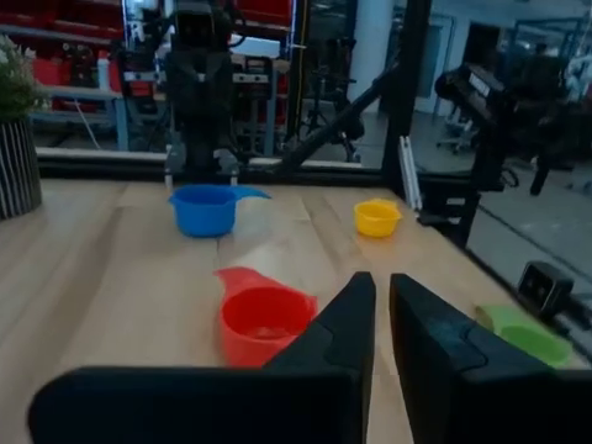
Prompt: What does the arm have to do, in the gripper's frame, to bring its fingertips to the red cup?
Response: 0.086 m left, 0.135 m down and 0.204 m forward

